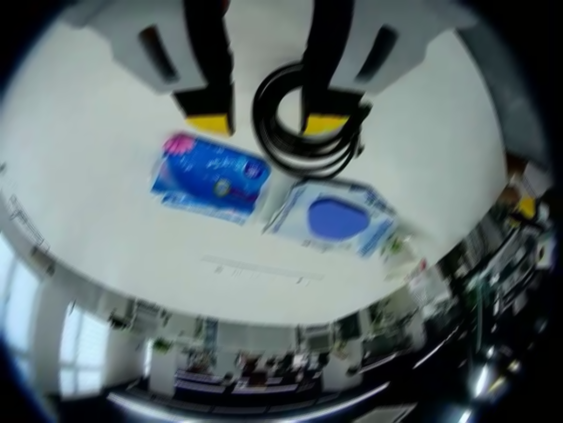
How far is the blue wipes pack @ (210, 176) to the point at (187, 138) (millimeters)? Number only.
54
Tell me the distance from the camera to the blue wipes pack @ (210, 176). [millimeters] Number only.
209
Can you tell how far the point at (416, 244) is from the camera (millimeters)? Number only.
365
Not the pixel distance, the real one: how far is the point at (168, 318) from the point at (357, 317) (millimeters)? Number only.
3455
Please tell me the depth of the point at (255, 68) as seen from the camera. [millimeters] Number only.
132
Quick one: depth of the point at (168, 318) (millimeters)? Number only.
2242
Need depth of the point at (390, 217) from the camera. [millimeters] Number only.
266
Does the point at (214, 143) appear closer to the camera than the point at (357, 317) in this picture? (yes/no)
yes
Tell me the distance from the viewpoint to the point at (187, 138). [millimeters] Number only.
176
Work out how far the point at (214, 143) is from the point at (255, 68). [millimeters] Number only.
94
